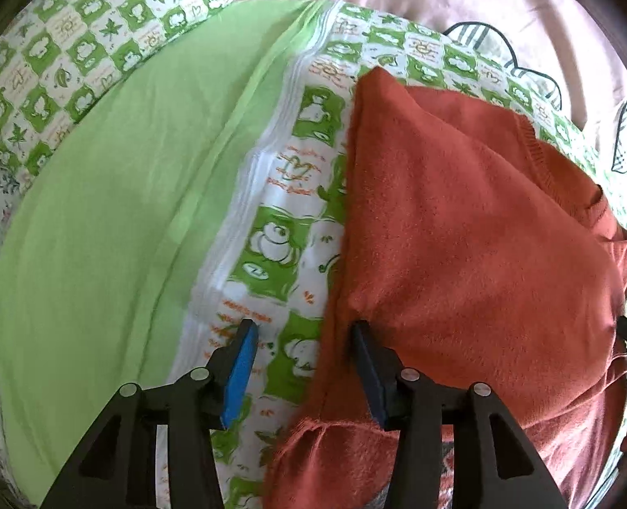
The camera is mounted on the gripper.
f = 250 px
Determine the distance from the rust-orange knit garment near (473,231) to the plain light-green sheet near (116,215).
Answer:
Around 21.5 cm, point to point.
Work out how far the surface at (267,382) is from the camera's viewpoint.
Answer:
I'd say 11.1 cm.
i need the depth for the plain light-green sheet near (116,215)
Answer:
Estimated at 12.7 cm.
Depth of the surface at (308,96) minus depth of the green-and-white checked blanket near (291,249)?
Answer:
Roughly 2.2 cm farther from the camera.
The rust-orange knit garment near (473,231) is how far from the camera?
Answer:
About 11.5 cm from the camera.
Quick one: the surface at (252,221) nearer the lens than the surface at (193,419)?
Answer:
No.
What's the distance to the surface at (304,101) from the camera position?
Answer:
About 15.3 cm.
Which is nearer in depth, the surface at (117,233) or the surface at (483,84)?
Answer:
The surface at (117,233), I think.
